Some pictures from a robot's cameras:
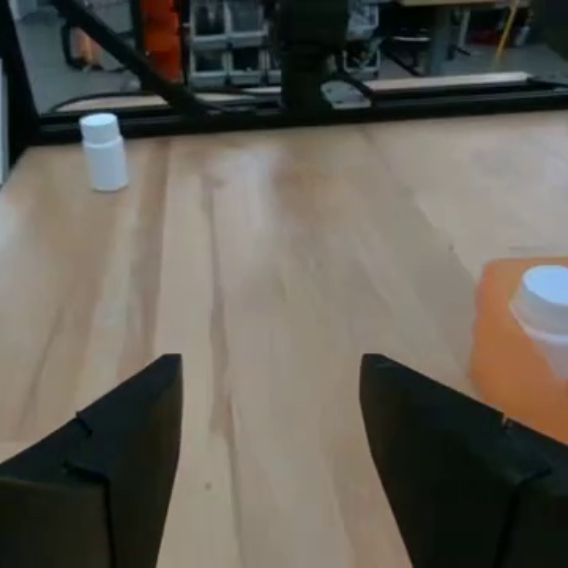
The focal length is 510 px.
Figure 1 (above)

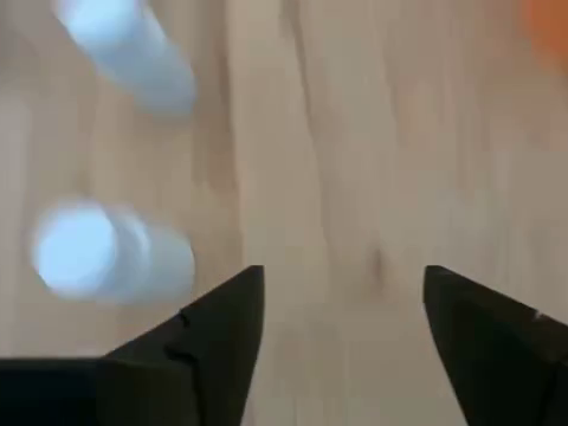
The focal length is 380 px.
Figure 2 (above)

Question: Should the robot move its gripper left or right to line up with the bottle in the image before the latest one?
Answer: Left.

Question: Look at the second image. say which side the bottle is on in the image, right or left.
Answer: Left.

